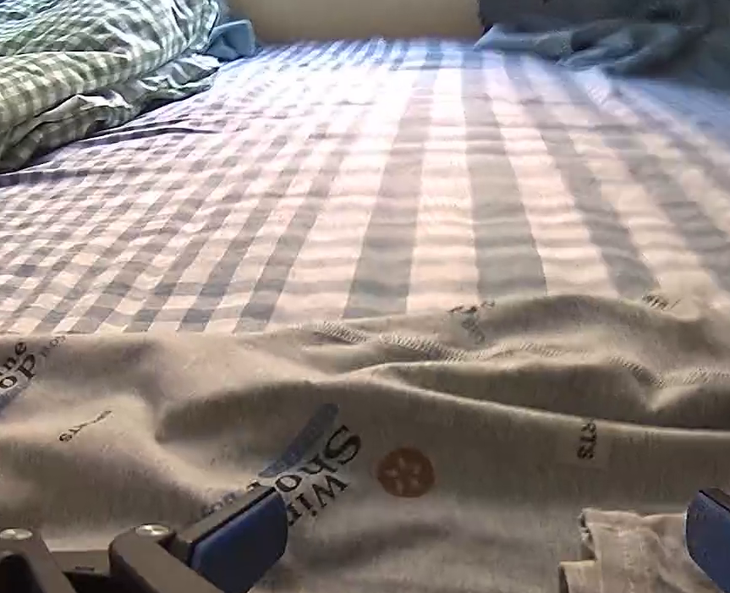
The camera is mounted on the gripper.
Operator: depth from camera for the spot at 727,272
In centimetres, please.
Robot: approx. 29 centimetres
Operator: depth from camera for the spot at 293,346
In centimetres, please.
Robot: approx. 22 centimetres
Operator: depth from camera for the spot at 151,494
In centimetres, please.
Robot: approx. 16 centimetres
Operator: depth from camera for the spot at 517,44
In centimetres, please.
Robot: approx. 99 centimetres
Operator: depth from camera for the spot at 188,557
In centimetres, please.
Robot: approx. 9 centimetres
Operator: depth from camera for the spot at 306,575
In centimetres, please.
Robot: approx. 15 centimetres
